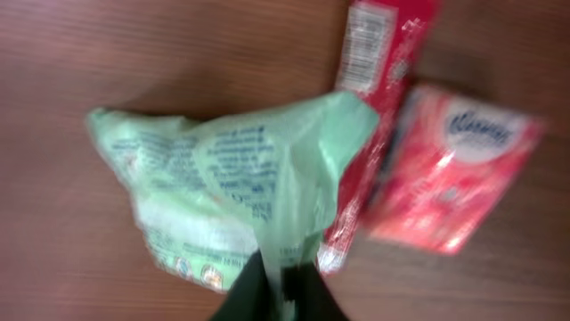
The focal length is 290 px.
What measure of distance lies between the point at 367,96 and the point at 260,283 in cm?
9.4

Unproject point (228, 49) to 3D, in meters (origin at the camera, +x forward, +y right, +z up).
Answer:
(0.124, -0.023, 0.047)

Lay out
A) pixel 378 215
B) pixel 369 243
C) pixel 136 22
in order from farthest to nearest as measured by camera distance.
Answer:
pixel 369 243
pixel 378 215
pixel 136 22

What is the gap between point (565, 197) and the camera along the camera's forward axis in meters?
0.17

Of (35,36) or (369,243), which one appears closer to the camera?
(35,36)

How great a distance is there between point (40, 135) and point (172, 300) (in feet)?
0.42

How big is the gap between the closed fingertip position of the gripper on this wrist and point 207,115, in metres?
0.08

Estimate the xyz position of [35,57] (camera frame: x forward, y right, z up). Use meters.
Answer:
(0.121, -0.105, 0.043)

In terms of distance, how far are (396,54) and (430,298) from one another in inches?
6.89

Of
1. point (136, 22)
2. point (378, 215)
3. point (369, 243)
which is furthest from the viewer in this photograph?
point (369, 243)

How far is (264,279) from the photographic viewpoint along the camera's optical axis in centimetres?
7.4

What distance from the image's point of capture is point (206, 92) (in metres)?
0.13

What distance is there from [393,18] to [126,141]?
0.423 ft

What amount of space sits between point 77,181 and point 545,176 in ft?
0.84

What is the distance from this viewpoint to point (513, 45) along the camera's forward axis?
5.08 inches

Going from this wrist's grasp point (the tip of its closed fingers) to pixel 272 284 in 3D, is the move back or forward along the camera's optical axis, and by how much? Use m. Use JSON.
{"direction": "back", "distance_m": 0.018}

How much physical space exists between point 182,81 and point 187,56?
0.01 metres

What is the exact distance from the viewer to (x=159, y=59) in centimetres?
12.4

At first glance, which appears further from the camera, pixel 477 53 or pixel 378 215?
pixel 378 215

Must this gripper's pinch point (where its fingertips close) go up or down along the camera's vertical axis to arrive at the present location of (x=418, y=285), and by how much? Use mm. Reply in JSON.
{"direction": "down", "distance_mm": 52}

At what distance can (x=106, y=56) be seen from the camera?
123 millimetres

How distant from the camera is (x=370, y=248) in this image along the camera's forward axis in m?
0.18

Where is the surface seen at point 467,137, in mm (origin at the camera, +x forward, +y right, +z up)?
(132, 85, 10)

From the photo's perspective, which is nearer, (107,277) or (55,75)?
(55,75)

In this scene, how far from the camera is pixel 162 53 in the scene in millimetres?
123

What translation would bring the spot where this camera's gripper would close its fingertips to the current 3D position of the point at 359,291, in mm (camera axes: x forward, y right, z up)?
(102, 53, -55)

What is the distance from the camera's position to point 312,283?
0.07 m
